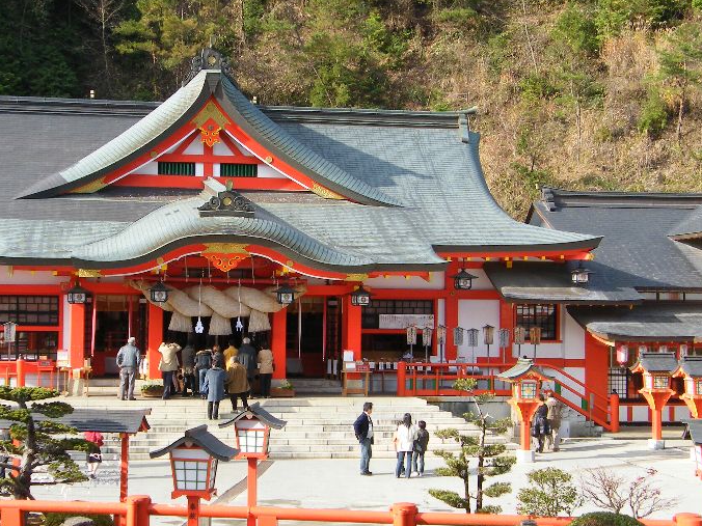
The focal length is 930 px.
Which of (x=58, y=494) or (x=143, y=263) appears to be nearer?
(x=58, y=494)

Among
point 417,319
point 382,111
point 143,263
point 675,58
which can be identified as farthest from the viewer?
point 675,58

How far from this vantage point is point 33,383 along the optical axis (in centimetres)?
2044

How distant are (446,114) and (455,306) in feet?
25.4

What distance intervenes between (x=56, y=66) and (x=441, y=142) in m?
22.1

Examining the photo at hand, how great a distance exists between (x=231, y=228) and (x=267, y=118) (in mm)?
5968

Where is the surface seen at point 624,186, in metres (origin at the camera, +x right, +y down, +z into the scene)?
(11.17, -3.14, 39.21)

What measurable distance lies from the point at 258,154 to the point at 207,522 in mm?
13631

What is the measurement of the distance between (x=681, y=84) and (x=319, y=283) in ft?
81.3

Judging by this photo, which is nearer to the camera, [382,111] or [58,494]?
[58,494]

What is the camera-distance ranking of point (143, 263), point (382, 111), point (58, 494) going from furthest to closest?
point (382, 111) → point (143, 263) → point (58, 494)

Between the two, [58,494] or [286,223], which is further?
[286,223]

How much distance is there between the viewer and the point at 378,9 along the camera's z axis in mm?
47927

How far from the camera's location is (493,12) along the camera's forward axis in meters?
47.9

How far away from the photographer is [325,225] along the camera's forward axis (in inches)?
898

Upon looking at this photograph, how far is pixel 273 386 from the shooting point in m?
21.2

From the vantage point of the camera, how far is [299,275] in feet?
70.3

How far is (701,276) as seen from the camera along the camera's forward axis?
80.1 feet

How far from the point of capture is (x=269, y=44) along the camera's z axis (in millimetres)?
43382

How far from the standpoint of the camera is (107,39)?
45989 millimetres

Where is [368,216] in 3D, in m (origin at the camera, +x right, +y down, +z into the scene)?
(0.42, -1.18, 23.73)

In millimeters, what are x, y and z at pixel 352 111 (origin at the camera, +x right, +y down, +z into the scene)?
(33, -4523, 27957)

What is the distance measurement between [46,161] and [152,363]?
296 inches
